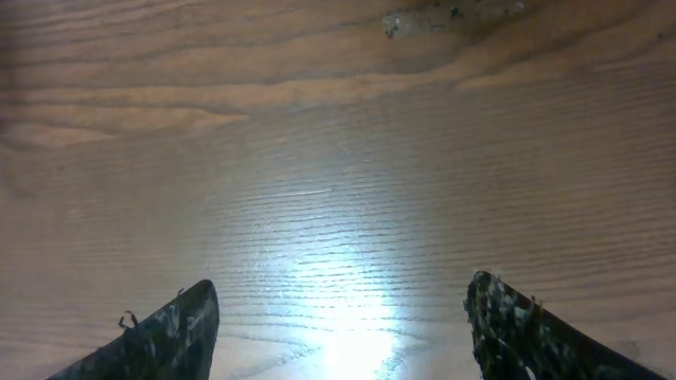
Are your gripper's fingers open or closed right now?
Open, wide apart
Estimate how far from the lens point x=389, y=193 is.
About 235mm from the camera.
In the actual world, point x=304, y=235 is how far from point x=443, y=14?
Around 171mm, point to point.
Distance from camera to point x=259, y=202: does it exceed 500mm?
No.
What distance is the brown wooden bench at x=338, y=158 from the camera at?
Roughly 235mm from the viewpoint.
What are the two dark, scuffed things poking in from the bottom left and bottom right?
Your gripper's fingers
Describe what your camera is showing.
A brown wood-grain surface with a bright glare at the bottom, a worn-looking patch at the top edge, and two dark, tattered gripper fingers in the lower corners with nothing between them.
